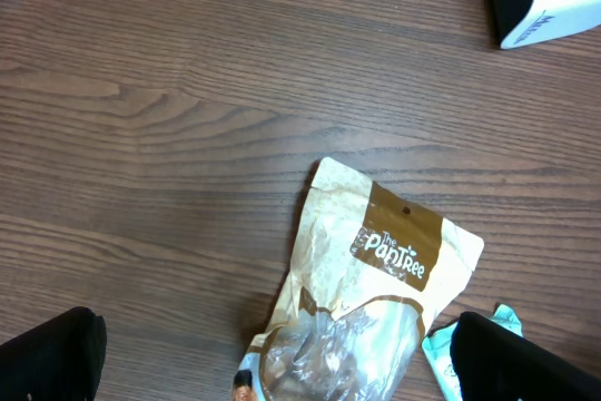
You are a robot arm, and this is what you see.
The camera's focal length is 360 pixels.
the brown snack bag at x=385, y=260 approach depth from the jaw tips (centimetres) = 14.4
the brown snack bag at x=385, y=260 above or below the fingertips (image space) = above
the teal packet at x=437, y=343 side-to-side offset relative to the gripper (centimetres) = right: 13.7
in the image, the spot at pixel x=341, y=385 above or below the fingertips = below
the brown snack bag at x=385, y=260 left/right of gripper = right
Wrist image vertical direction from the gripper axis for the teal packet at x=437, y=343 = down
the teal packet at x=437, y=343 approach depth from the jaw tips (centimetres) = 14.3
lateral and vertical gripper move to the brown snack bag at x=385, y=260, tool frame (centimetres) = right: 8.2, down: 7.9
